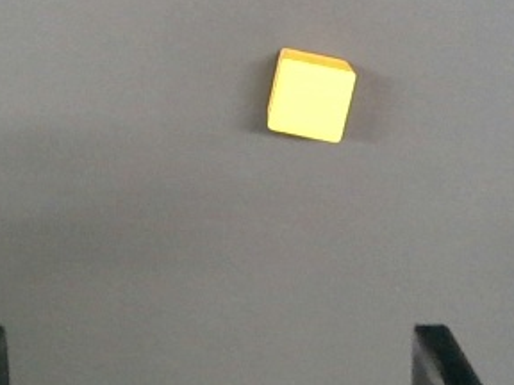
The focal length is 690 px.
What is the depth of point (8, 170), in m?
0.532
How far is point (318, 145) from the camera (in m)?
0.520
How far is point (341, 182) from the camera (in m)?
0.526
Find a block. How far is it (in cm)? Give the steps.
Position in the image: (311, 95)
Edges: (303, 137), (319, 56)
Size in the image = sqrt((319 - 303)^2 + (137 - 56)^2) = 83 px
Actual size: about 5.5 cm
Distance = focal length * actual size / size in the image = 690 * 5.5 / 83 = 45.7 cm
